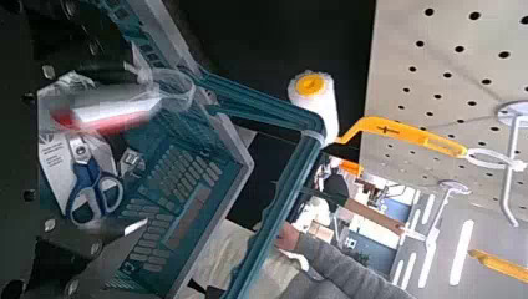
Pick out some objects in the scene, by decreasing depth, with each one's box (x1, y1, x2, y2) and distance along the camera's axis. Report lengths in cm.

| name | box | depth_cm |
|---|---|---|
| blue handled scissors | [65, 135, 123, 225] | 31.3 |
| paint roller | [288, 71, 339, 147] | 24.7 |

